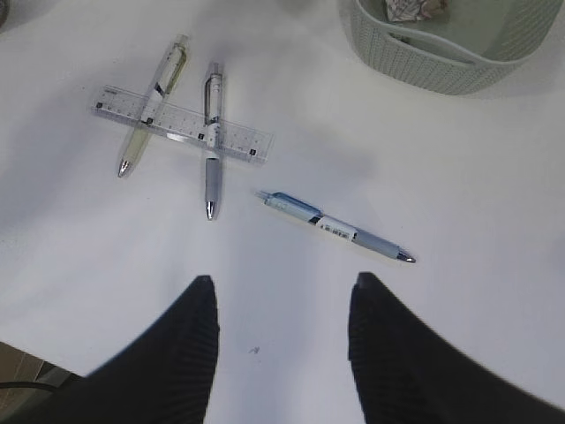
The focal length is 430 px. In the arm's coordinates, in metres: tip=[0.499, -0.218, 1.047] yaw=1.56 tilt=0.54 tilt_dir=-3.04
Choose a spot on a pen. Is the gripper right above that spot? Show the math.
Pen: pixel (289, 205)
Spot straight below the gripper: (294, 255)
Gap right in the image ≈ -0.003 m
Gap up in the image ≈ 0.043 m
Image right, in the arm's axes = (cos(yaw), sin(yaw)) = (cos(1.56), sin(1.56)) = (0.011, 1.000)
Image up, in the arm's axes = (-sin(yaw), cos(yaw)) = (-1.000, 0.011)
Move = gap right × image right + gap up × image up = -0.003 × (0.011, 1.000) + 0.043 × (-1.000, 0.011) = (-0.043, -0.003) m
Goal = tip + move = (0.499, -0.218) + (-0.043, -0.003) = (0.456, -0.221) m
Distance to move = √((-0.043)² + (-0.003)²) = 0.043 m
Lined up (within 0.02 m)? 0.043 ≥ 0.02, so no
